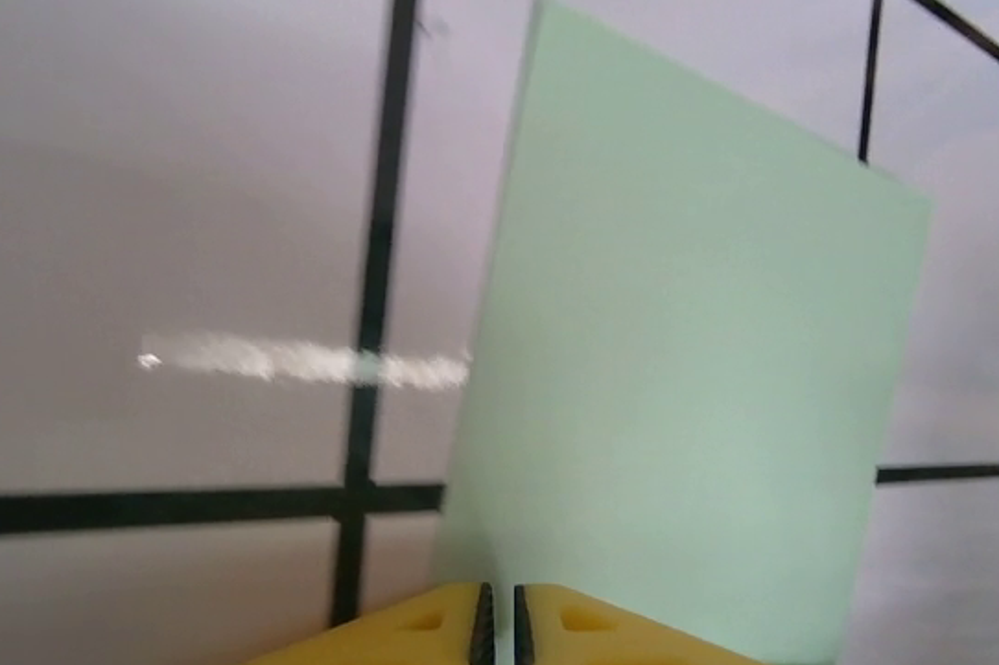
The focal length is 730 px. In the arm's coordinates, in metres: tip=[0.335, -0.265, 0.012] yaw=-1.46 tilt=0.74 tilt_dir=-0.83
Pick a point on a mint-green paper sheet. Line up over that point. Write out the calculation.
Mint-green paper sheet: pixel (690, 338)
Going straight down, the gripper lands at: (488, 607)
Error right in the picture ≈ 0.038 m
Error up in the picture ≈ 0.035 m
Picture right, in the arm's axes = (cos(yaw), sin(yaw)) = (cos(-1.46), sin(-1.46)) = (0.111, -0.994)
Picture up, in the arm's axes = (-sin(yaw), cos(yaw)) = (0.994, 0.111)
Move = error right · picture right + error up · picture up = 0.038 · (0.111, -0.994) + 0.035 · (0.994, 0.111) = (0.039, -0.034) m
Target = tip + move = (0.335, -0.265) + (0.039, -0.034) = (0.374, -0.299) m
Distance to move = √(0.039² + (-0.034)²) = 0.052 m
Already lined up (within 0.02 m)? 0.052 ≥ 0.02, so no
